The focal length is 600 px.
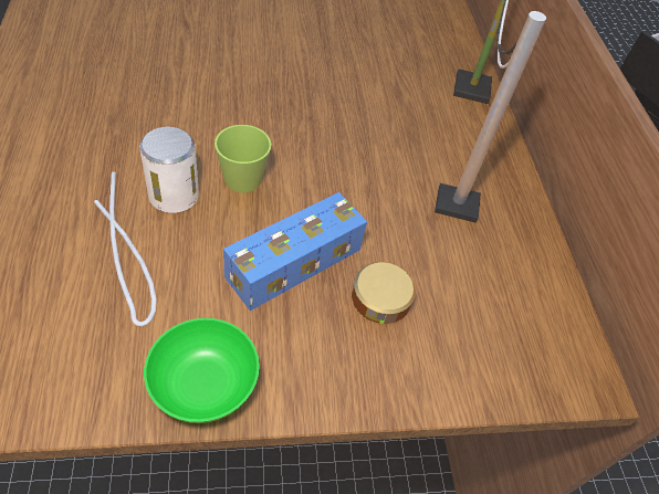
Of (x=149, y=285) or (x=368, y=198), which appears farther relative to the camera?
(x=368, y=198)

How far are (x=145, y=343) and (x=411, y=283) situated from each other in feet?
1.179

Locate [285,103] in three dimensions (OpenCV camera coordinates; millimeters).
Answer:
(-78, -258, 1079)

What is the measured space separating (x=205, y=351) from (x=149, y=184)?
0.261 metres

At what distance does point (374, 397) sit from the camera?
0.758 meters

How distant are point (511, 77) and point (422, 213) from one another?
26.5cm

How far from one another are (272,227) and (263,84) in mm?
396

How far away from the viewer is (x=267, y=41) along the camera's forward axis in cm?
118.5

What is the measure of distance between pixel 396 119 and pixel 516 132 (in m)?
0.226

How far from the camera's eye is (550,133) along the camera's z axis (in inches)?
41.80

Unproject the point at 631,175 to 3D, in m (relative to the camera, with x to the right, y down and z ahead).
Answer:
(0.424, -0.101, 0.841)

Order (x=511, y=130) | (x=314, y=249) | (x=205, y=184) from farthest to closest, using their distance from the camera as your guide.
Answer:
(x=511, y=130)
(x=205, y=184)
(x=314, y=249)

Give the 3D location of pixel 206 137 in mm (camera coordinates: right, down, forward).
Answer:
(-205, -182, 1003)

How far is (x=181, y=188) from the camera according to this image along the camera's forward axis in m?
0.859

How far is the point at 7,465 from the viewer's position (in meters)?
1.462

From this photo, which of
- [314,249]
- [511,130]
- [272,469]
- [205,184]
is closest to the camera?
[314,249]

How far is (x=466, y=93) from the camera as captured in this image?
113.6 cm

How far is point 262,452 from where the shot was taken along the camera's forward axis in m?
1.550

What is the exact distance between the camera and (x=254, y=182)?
0.926m

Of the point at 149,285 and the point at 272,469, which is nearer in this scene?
the point at 149,285

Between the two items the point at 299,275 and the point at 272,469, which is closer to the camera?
the point at 299,275

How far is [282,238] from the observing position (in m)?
0.808

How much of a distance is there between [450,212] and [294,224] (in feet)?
0.888
